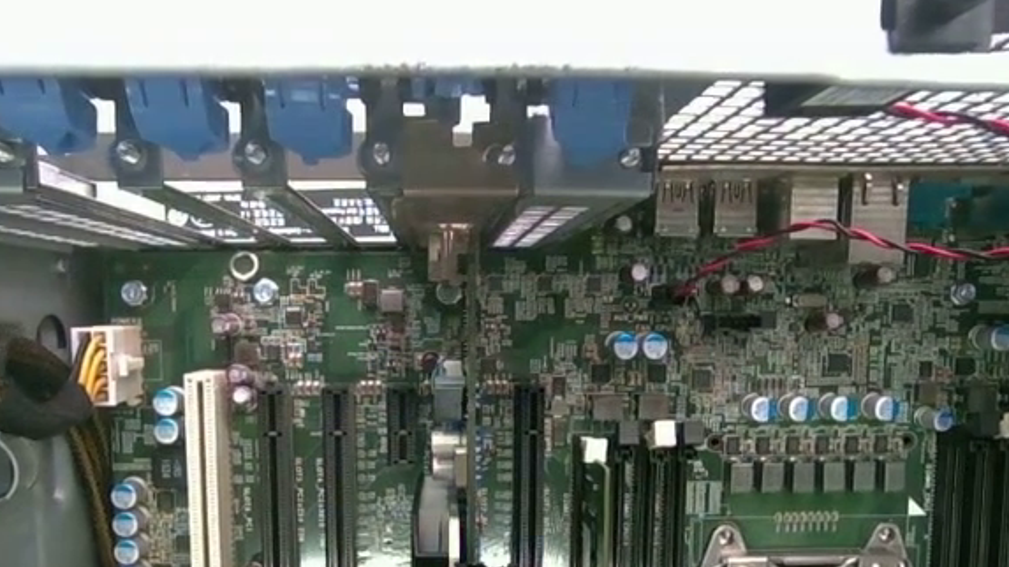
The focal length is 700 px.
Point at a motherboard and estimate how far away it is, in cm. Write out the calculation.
Position in the image: (680, 427)
Edges: (113, 431), (938, 464)
Size in pixels = √((938 - 113)² + (464 - 431)²) = 826 px
True size ≈ 27.5 cm
Distance = focal length · true size / size in pixels = 700 · 27.5 / 826 = 23.3 cm
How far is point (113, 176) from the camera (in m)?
0.116
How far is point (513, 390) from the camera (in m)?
0.227
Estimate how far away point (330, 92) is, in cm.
9.9
